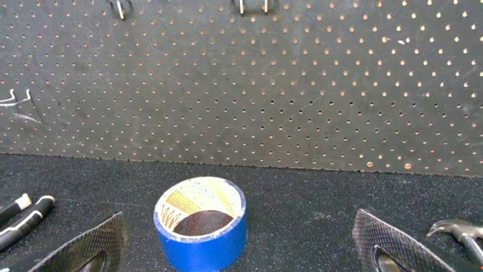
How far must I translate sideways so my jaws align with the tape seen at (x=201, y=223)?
Left by 49 mm.
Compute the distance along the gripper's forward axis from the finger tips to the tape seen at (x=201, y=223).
134 mm.
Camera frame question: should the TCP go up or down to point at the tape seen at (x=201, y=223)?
Down.
